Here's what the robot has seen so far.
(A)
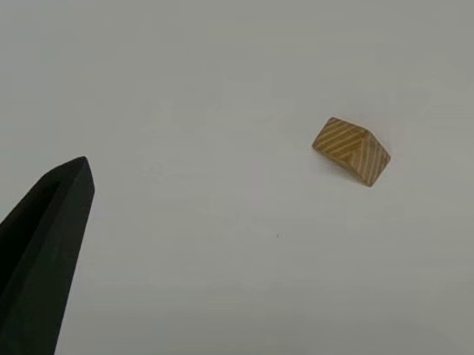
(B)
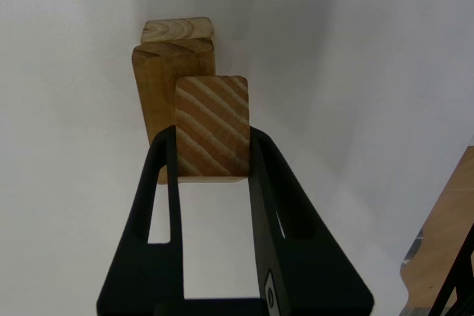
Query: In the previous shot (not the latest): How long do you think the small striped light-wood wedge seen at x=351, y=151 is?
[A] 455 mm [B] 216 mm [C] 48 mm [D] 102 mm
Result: [C]
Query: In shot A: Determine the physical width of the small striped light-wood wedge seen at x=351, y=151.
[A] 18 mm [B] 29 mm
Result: [B]
